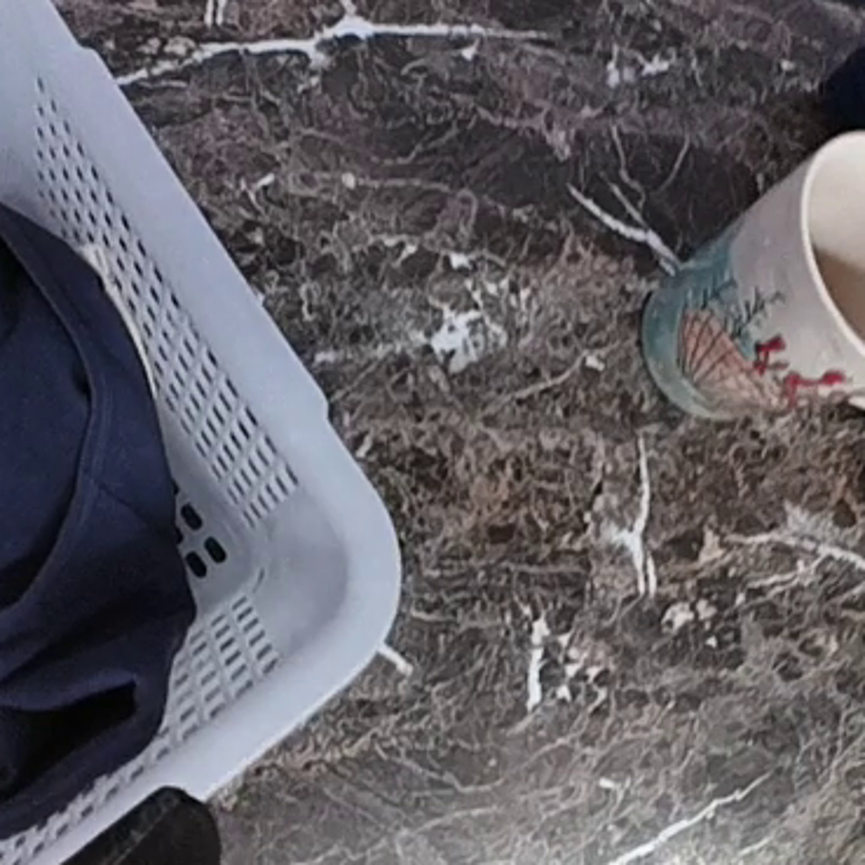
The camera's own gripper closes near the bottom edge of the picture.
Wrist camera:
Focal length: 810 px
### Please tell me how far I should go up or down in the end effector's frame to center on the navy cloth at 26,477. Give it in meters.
0.025 meters down

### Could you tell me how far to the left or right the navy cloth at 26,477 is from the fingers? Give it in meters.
0.166 meters left

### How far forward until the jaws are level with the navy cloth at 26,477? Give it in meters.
0.136 meters

